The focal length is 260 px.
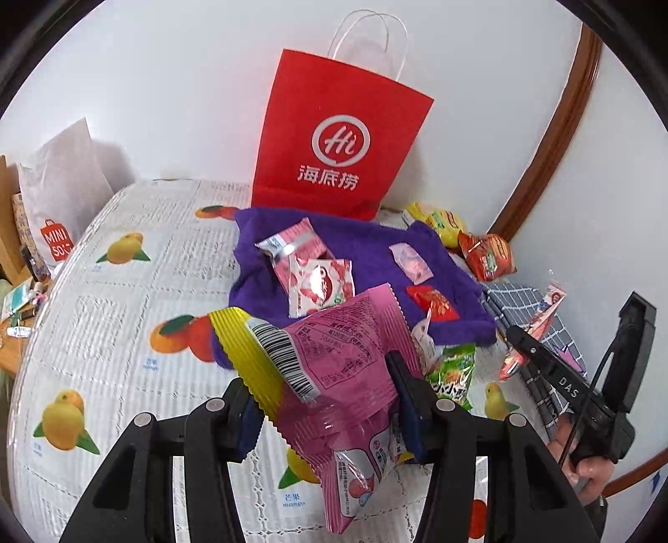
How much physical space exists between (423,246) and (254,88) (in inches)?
16.56

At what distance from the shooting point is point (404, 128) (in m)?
0.316

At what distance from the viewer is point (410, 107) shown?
288 millimetres

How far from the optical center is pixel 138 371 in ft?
0.590

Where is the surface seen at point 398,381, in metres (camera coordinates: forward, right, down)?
(0.092, 0.026, 0.035)

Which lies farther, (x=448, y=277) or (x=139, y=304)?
(x=448, y=277)

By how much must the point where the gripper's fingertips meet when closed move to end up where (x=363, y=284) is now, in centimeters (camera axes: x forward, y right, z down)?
(21.7, 4.6, -4.3)

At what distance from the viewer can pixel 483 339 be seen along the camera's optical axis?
32.9 centimetres

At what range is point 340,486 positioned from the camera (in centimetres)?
7.1

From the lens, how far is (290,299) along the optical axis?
27.7 centimetres

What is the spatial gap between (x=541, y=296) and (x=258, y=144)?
72.3 centimetres

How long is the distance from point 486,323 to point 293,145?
0.374 metres

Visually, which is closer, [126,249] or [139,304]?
[139,304]

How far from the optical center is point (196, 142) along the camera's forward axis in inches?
14.85

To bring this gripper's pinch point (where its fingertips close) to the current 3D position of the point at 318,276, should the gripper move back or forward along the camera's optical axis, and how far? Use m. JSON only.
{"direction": "forward", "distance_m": 0.155}

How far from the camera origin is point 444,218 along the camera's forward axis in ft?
1.671

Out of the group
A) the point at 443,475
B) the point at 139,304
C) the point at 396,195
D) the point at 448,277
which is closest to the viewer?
the point at 443,475

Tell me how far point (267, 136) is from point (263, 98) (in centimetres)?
13.2

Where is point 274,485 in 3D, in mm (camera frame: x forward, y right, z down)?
(154, -43, 152)

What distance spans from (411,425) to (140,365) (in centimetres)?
23.4

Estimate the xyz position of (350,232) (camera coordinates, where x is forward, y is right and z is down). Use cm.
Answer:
(40.2, 3.2, -9.3)

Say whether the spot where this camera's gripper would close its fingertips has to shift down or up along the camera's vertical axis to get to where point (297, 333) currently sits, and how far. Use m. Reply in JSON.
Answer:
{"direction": "up", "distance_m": 0.019}

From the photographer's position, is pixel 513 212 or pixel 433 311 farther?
pixel 513 212

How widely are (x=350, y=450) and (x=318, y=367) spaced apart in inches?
1.25

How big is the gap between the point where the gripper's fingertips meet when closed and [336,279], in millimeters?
169

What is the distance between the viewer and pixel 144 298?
232 mm

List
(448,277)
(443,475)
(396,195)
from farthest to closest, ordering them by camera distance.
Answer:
(396,195) > (448,277) > (443,475)
